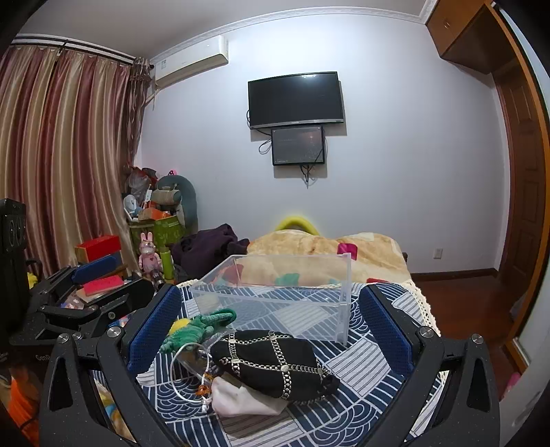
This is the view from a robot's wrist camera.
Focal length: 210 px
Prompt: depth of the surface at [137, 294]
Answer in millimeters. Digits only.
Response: 117

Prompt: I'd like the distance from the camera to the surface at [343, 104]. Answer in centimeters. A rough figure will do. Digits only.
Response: 135

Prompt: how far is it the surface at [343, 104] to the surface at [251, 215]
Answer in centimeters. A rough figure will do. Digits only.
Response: 118

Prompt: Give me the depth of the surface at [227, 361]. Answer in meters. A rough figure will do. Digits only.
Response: 0.17

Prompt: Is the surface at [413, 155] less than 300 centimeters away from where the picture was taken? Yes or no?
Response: yes

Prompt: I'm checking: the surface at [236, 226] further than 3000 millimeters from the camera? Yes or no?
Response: no

